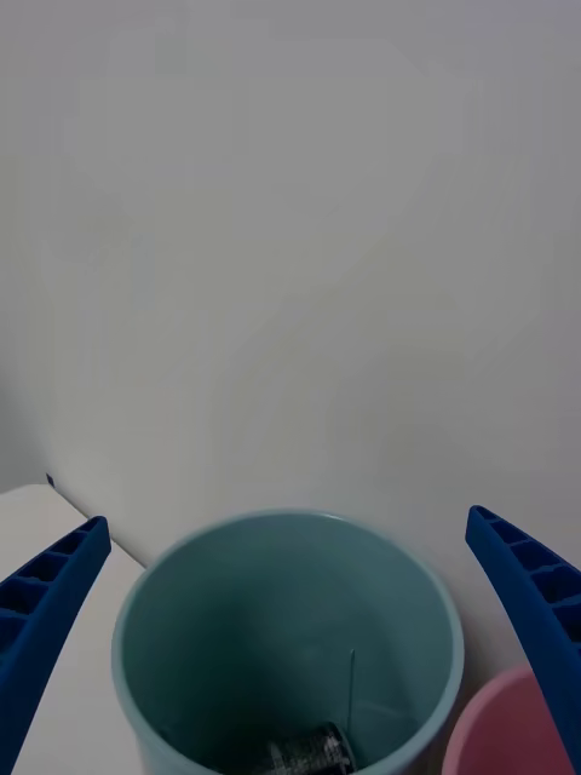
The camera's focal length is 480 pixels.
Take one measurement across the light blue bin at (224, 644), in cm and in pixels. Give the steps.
Actual size ~ 15.7 cm
Opposite edges: (113, 643), (462, 643)
Size in pixels = 462 - 113 = 349 px
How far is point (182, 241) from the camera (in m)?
0.362
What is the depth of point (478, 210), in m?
0.211
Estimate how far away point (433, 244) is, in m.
0.229
